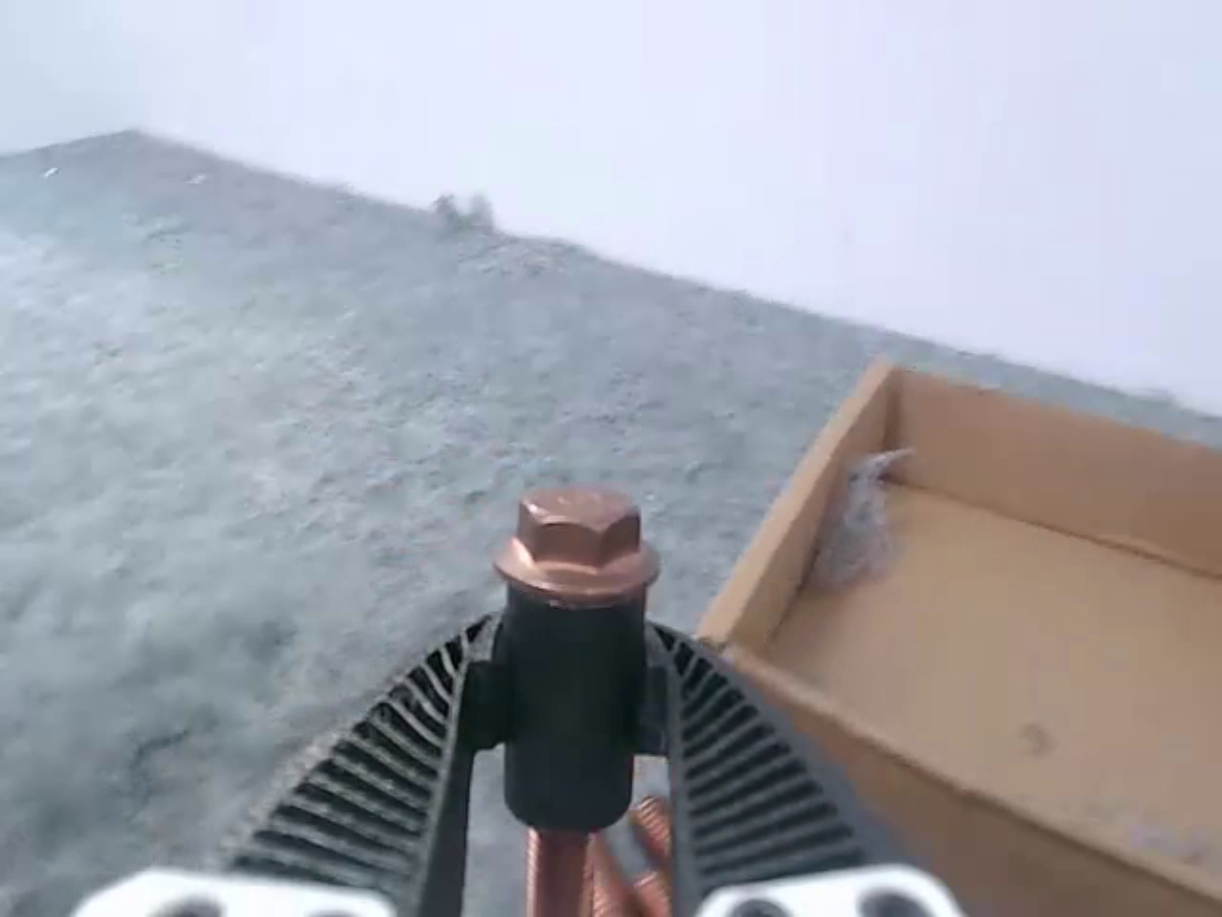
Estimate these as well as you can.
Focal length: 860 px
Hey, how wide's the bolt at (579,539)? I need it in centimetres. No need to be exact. ~2 cm.
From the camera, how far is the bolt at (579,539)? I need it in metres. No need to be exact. ~0.11 m.
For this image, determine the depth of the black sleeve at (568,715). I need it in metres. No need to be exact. ~0.12 m.
